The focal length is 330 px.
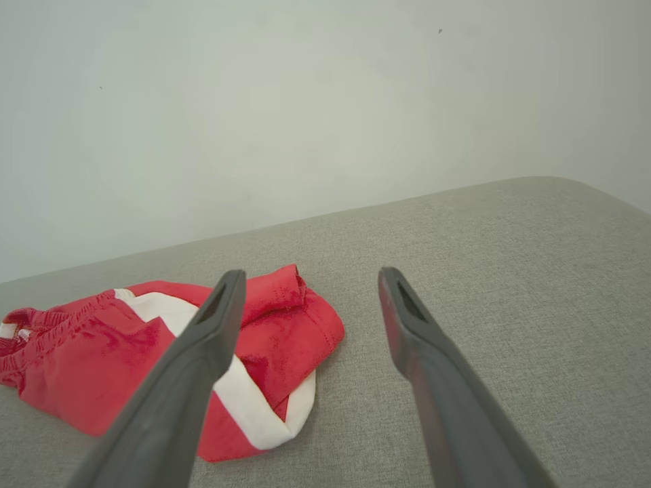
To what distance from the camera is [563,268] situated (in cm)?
28.2

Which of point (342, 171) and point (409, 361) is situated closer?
point (409, 361)

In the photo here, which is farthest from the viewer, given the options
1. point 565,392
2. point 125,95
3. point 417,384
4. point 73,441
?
point 125,95

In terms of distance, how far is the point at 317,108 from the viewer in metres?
0.581

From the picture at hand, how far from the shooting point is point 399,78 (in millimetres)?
561

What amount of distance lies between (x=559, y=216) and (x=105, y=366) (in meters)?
0.447

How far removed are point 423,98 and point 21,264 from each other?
0.924 m

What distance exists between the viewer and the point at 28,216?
66.9cm

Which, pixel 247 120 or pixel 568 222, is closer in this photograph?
pixel 568 222

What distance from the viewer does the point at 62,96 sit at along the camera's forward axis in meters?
0.562

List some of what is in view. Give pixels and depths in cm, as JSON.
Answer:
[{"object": "garment", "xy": [114, 352], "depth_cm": 24.3}]

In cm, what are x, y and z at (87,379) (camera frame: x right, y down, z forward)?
(-17.0, 9.7, 23.1)

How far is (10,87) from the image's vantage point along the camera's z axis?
0.553 m

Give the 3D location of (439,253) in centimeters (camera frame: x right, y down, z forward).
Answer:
(11.2, 0.9, 32.9)

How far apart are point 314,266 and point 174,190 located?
432mm

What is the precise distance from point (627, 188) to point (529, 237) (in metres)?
0.530

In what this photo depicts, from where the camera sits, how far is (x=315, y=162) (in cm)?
62.6

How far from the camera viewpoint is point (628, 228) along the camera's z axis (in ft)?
1.067
